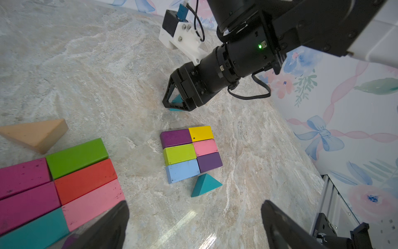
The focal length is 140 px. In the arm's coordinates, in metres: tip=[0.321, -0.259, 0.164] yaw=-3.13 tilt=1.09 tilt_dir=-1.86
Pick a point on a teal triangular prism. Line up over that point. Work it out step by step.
Teal triangular prism: at (205, 185)
Going straight down, the gripper lands at: (147, 212)
Offset right in the image ≈ 0.086 m
Offset up in the image ≈ 0.037 m
Image right, in the arm's axes = (cos(yaw), sin(yaw)) = (cos(-3.13), sin(-3.13)) = (-1.000, -0.012)
Image up, in the arm's axes = (-sin(yaw), cos(yaw)) = (0.012, -1.000)
Move = offset right · image right + offset up · image up = 0.086 · (-1.000, -0.012) + 0.037 · (0.012, -1.000) = (-0.086, -0.038) m
Goal = tip + move = (0.321, -0.259) + (-0.086, -0.038) = (0.235, -0.297) m
Distance to move = √((-0.086)² + (-0.038)²) = 0.094 m
Already lined up (within 0.02 m)? 0.094 ≥ 0.02, so no
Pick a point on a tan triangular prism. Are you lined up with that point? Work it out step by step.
Tan triangular prism: at (36, 134)
Going straight down, the gripper lands at: (147, 212)
Offset right in the image ≈ -0.145 m
Offset up in the image ≈ 0.072 m
Image right, in the arm's axes = (cos(yaw), sin(yaw)) = (cos(-3.13), sin(-3.13)) = (-1.000, -0.012)
Image up, in the arm's axes = (-sin(yaw), cos(yaw)) = (0.012, -1.000)
Move = offset right · image right + offset up · image up = -0.145 · (-1.000, -0.012) + 0.072 · (0.012, -1.000) = (0.146, -0.070) m
Goal = tip + move = (0.321, -0.259) + (0.146, -0.070) = (0.467, -0.329) m
Distance to move = √(0.146² + (-0.070)²) = 0.162 m
Lined up (within 0.02 m)? 0.162 ≥ 0.02, so no
